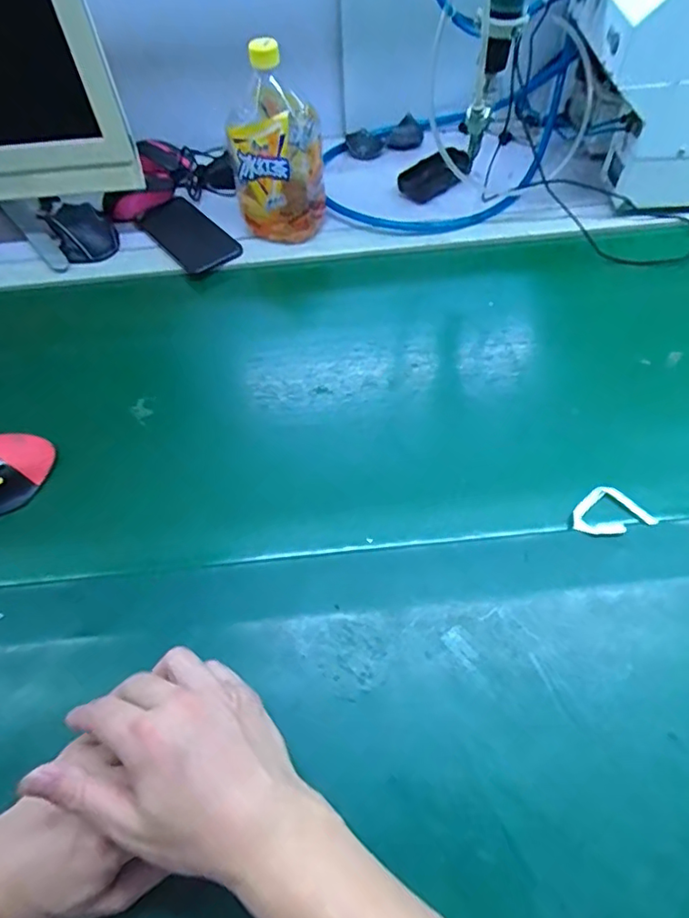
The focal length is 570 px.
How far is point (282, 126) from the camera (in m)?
0.604
